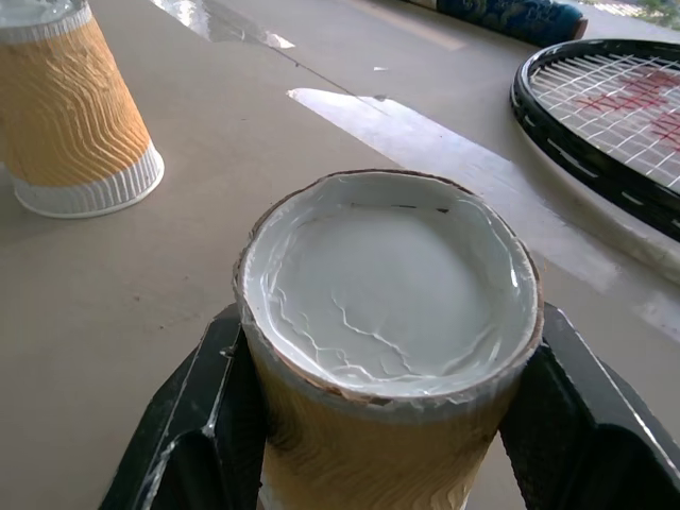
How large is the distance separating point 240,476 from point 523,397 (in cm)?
4.9

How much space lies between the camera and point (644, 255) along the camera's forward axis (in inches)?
7.77

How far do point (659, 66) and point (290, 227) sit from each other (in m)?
0.38

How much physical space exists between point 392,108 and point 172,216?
0.532 ft

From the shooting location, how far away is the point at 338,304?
72mm

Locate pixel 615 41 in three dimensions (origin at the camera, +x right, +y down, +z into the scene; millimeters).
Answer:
(221, -166, 324)

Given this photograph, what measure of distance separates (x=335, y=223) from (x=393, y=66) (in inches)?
11.28

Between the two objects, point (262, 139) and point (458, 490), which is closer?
point (458, 490)

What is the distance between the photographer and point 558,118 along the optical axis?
10.17 inches

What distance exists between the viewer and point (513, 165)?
24.3 centimetres

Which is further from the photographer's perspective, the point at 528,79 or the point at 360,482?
the point at 528,79

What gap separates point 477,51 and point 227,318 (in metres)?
0.36

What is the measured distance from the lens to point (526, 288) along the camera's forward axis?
6.9 cm

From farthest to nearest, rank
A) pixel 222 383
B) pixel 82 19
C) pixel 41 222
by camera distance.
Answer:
pixel 41 222 > pixel 82 19 > pixel 222 383

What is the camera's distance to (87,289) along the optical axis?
0.574 feet

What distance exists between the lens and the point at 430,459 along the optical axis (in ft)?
0.22

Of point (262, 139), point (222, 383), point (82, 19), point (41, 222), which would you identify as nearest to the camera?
point (222, 383)

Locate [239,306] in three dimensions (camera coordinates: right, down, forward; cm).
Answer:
(-1.6, 0.9, 7.0)

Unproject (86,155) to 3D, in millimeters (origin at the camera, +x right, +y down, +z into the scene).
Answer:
(-112, -45, 189)

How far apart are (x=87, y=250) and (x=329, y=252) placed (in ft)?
0.52

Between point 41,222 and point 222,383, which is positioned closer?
point 222,383

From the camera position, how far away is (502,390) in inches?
2.49

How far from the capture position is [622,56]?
327mm
